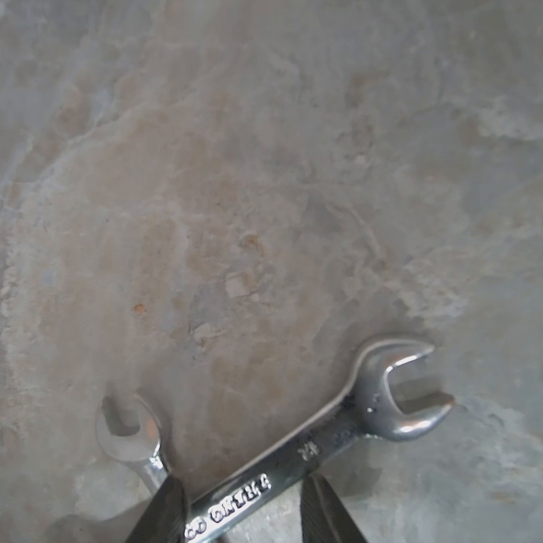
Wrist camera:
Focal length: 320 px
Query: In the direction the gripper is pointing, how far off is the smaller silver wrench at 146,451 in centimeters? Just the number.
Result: 1
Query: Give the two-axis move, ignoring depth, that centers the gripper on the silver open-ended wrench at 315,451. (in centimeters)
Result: 2 to the right, 1 up
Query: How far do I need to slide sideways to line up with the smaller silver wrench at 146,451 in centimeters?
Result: 3 to the left
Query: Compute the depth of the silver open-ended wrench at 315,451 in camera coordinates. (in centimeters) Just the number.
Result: 9
